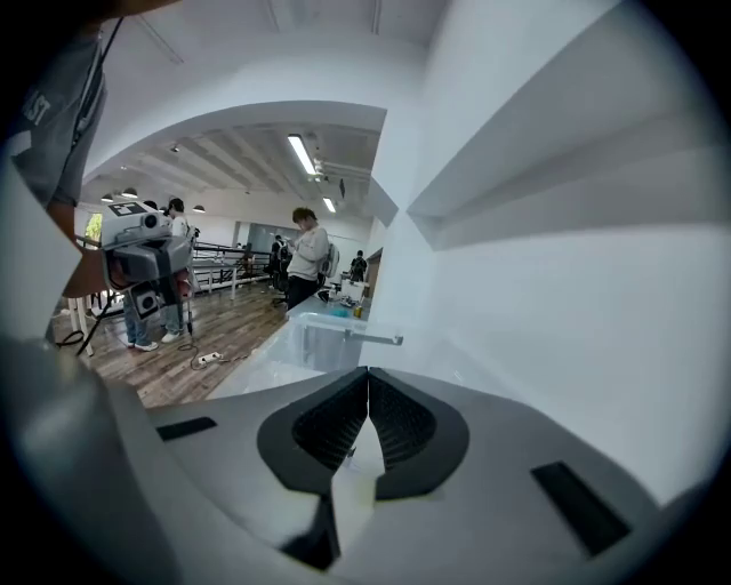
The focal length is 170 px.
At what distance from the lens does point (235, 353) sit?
1.642 meters

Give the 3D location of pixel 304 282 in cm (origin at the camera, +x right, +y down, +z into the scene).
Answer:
(-68.8, -7.6, 187.5)

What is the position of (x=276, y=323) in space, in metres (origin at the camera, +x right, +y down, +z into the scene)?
(-1.491, 0.578, 2.693)

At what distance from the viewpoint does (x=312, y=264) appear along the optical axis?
6.044 feet

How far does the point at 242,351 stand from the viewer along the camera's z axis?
1727 mm

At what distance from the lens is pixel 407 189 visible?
69.3 centimetres

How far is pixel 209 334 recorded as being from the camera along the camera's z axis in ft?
5.973

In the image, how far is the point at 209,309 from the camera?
2513 mm

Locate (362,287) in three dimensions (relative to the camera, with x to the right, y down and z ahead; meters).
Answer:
(-0.035, -0.024, 1.920)

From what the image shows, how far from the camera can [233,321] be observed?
235.5 centimetres

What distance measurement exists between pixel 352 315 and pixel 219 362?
150.4 cm

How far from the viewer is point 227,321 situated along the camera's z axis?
2297 mm

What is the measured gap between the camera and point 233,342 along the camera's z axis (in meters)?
1.846
